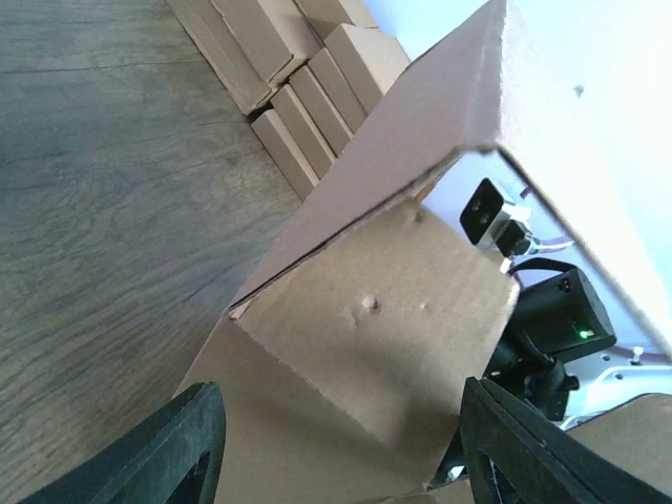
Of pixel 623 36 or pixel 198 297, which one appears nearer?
pixel 198 297

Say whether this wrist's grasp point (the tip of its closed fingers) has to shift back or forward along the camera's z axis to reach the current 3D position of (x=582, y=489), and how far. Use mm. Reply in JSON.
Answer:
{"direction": "back", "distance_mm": 44}

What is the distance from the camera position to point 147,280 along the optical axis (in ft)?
1.14

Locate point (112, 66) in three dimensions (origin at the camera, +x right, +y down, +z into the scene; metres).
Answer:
(-0.230, -0.191, 0.411)

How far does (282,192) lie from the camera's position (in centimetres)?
53.9

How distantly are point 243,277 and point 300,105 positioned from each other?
0.25 metres

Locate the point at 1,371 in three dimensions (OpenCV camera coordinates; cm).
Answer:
(-20.8, 7.1, 24.9)

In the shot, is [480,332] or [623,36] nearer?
[480,332]

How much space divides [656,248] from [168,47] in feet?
2.47

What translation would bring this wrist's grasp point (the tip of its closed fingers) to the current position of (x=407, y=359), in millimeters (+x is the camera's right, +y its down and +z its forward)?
(22, 0, 42)

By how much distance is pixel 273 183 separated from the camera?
531 mm

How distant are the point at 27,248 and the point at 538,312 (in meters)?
0.39

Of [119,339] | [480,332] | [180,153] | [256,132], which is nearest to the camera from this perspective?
[480,332]

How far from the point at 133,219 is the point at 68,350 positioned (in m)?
0.12

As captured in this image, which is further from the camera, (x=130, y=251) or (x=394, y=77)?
(x=394, y=77)

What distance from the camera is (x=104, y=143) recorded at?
14.52 inches

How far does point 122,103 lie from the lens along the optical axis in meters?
0.40

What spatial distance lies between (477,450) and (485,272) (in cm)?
7.6

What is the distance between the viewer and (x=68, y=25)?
39.2cm

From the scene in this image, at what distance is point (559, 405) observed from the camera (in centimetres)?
36.9

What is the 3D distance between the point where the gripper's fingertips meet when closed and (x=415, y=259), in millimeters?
71

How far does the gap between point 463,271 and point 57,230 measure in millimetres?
304

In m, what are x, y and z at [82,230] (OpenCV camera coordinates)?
(-0.204, -0.020, 0.322)

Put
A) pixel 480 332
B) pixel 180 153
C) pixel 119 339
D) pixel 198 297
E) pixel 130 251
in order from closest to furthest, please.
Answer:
pixel 480 332 < pixel 119 339 < pixel 130 251 < pixel 198 297 < pixel 180 153

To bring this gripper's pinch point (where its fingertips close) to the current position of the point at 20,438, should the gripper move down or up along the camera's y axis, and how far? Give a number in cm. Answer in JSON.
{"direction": "down", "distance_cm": 7.4}

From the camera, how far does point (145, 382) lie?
1.018 feet

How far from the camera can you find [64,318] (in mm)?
287
